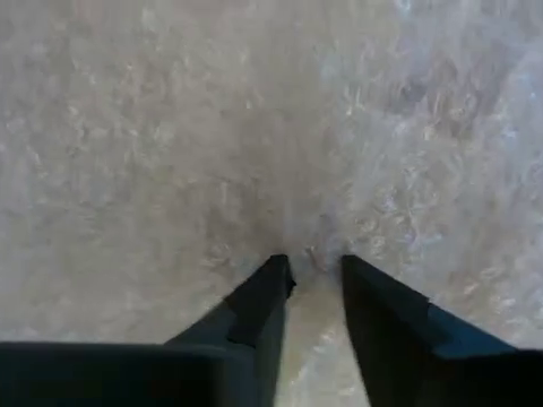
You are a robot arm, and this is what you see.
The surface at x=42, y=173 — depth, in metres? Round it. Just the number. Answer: 0.10
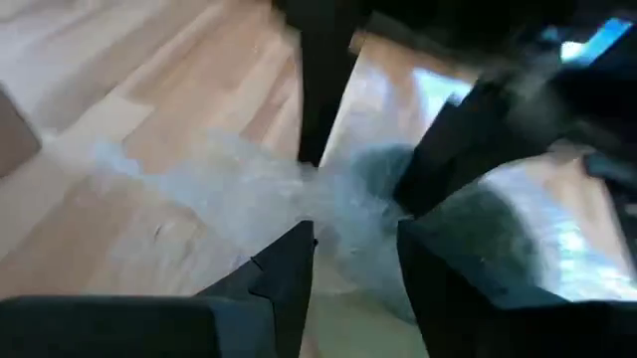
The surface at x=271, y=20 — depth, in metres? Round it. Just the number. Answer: 0.41
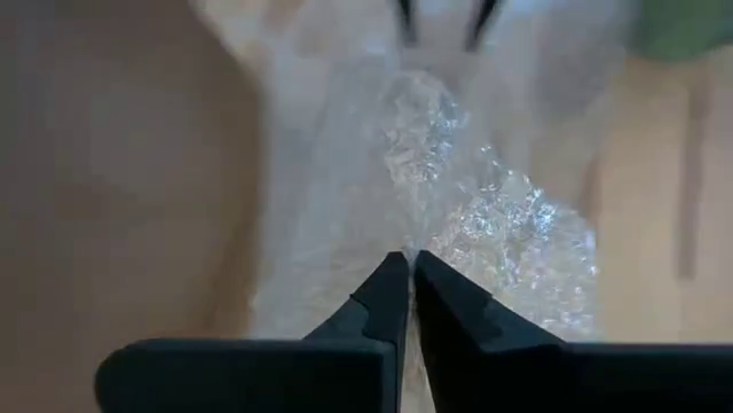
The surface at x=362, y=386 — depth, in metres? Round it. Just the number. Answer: 0.04
